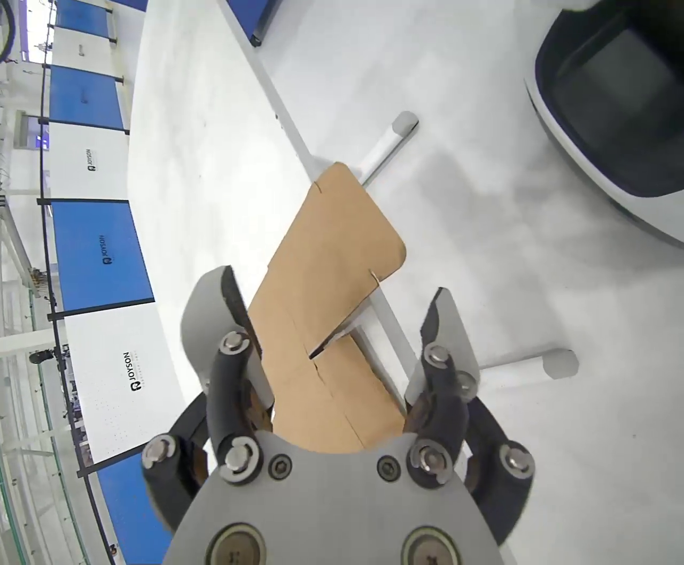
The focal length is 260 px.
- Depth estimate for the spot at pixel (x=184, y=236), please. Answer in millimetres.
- 379 millimetres
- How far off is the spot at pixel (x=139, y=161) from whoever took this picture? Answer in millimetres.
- 522 millimetres
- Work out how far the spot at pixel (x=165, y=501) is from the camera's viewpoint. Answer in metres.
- 0.059 metres
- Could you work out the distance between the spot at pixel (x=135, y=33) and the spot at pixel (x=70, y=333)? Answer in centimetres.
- 401.7 centimetres
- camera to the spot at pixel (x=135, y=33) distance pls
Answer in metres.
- 3.113 metres
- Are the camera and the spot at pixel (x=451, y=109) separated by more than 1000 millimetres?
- nope
